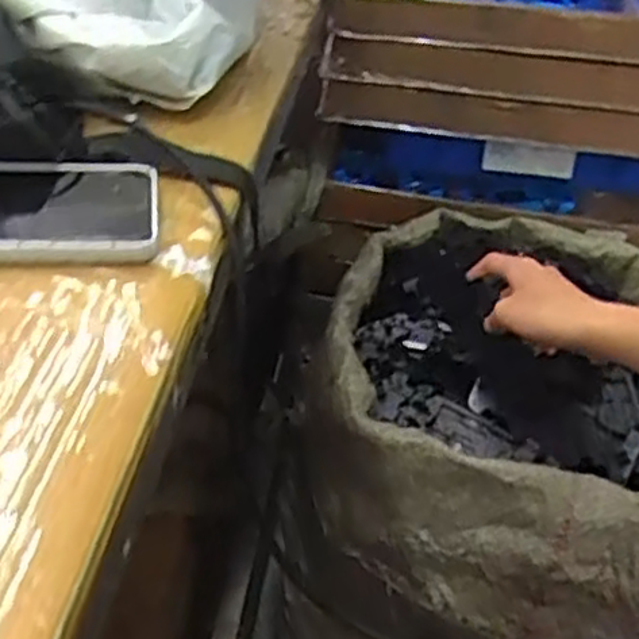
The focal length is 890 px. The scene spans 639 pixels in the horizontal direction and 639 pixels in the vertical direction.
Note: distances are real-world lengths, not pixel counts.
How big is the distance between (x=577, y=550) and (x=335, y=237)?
0.493 metres

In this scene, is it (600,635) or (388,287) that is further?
(388,287)

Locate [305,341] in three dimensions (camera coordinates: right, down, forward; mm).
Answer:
(-18, 26, 1134)

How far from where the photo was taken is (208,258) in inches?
17.38

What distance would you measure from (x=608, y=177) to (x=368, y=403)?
19.12 inches

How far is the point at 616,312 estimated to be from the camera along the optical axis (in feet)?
1.886

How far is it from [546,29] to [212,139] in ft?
1.626

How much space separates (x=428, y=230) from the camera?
96.3cm

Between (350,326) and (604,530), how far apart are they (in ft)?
0.871

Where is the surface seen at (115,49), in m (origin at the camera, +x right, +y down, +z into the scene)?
(-0.120, -0.159, 0.506)

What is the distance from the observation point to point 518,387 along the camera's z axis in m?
0.703

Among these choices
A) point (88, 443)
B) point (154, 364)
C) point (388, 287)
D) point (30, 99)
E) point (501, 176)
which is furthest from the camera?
point (501, 176)

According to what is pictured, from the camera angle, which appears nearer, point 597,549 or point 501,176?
point 597,549

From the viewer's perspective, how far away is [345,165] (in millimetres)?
1073

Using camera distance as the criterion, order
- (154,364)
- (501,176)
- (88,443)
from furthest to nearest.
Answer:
(501,176), (154,364), (88,443)

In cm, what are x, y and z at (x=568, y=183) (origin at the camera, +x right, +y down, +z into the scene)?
(28.6, -15.9, 103.4)

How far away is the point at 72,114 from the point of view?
49.0 centimetres

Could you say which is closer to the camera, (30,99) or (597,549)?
(30,99)

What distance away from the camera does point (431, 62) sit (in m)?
0.918

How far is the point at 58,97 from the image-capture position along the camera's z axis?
48.7 cm

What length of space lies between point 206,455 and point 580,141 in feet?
1.695

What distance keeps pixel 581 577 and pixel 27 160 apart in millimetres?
481

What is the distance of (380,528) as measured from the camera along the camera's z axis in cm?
72.7
